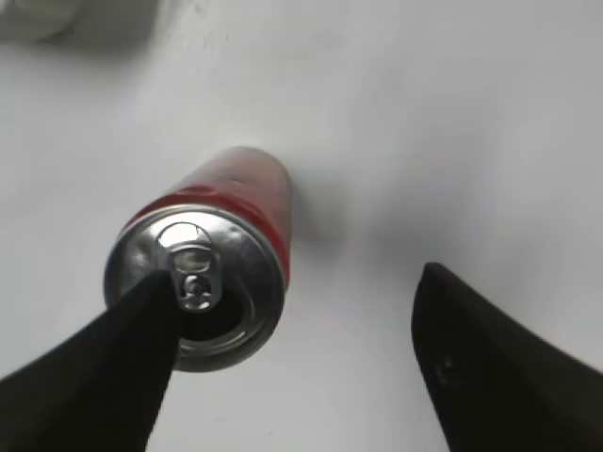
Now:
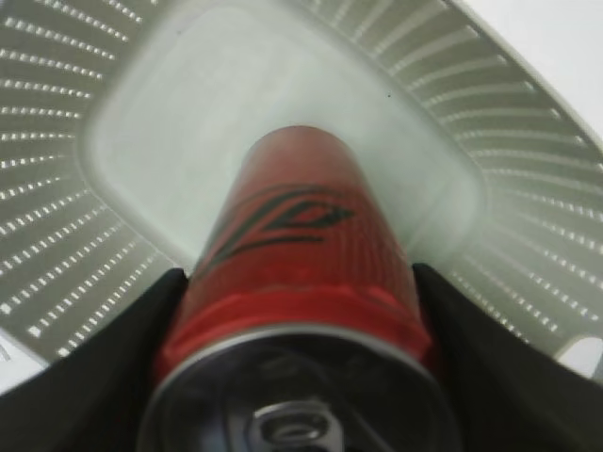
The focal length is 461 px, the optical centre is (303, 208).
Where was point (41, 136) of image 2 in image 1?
out of view
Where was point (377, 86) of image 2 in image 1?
out of view
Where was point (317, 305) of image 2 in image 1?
moved
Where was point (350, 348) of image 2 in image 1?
moved
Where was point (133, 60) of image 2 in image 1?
out of view
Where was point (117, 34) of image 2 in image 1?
out of view
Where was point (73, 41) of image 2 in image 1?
out of view
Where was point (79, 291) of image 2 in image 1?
out of view
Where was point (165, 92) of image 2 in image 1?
out of view
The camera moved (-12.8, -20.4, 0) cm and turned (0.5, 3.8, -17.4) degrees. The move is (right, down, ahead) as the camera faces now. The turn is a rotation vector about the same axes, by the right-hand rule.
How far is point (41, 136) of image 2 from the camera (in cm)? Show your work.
Same point in image 1: out of view, so can't triangulate
Depth ≈ 18.8 cm
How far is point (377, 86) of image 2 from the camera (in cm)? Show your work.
Same point in image 1: out of view, so can't triangulate
Depth ≈ 20.6 cm
